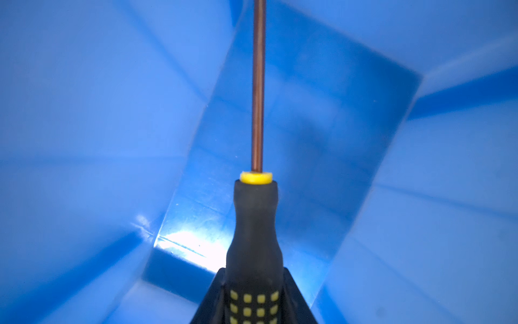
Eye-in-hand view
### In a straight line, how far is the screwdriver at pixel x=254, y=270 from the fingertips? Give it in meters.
0.028 meters

